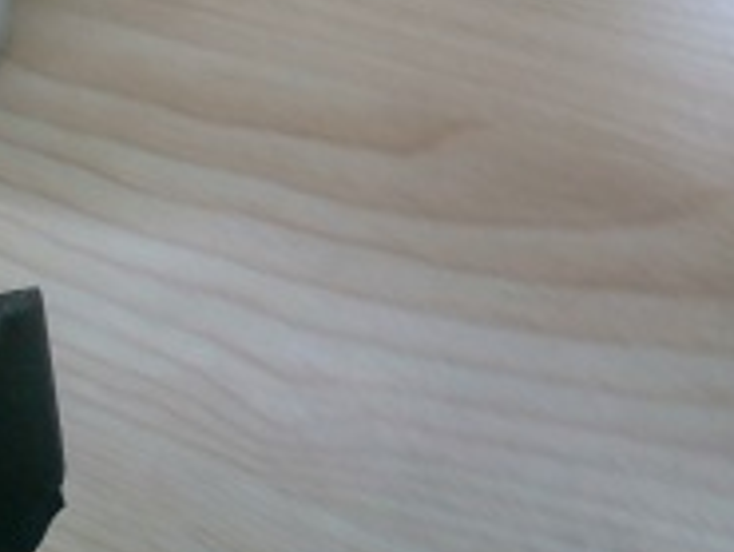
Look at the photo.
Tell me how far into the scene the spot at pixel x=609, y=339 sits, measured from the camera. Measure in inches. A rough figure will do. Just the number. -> 6
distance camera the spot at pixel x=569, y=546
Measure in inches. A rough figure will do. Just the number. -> 5
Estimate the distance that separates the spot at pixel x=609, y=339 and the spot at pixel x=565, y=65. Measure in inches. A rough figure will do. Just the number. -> 3
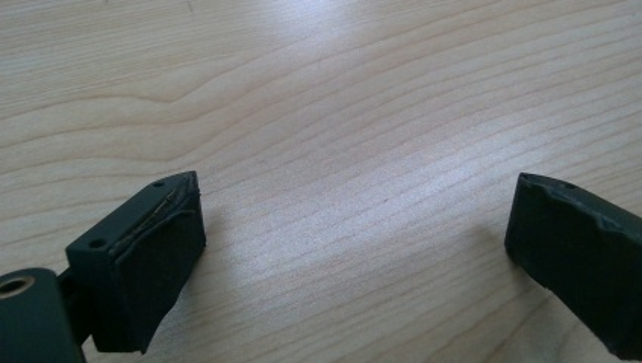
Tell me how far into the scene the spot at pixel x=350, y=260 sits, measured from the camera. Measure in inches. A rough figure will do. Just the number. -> 4
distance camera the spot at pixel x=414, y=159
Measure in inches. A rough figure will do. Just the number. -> 4
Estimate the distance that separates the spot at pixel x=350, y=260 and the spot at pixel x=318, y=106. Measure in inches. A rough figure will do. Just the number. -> 2
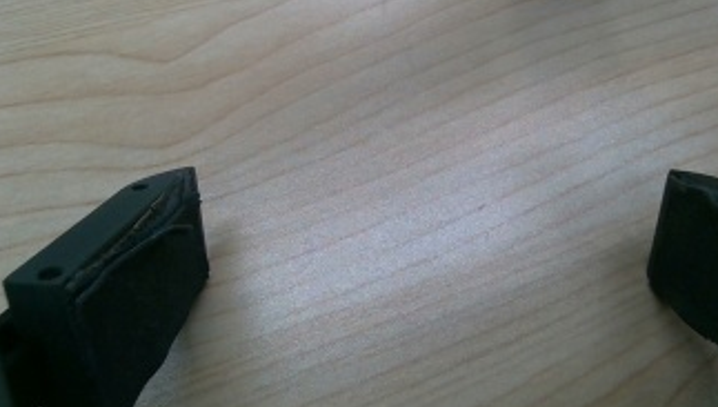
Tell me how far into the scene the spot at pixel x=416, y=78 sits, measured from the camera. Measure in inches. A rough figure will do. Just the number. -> 5
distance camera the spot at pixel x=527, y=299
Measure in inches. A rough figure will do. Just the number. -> 4
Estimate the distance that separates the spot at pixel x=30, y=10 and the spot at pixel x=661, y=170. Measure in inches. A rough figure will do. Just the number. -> 6
